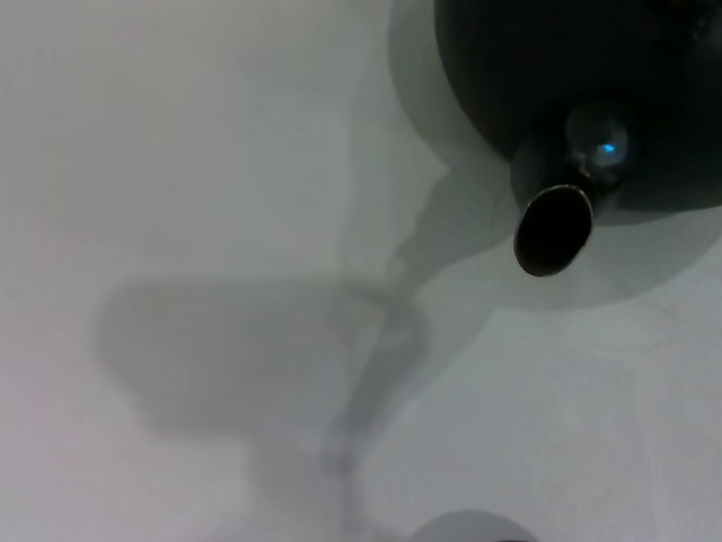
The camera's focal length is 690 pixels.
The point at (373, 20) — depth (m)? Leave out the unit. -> 0.247
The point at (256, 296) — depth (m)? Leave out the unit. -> 0.219
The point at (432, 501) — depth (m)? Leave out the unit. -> 0.199
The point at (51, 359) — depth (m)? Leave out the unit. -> 0.217
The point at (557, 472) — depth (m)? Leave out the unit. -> 0.199
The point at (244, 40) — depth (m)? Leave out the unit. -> 0.248
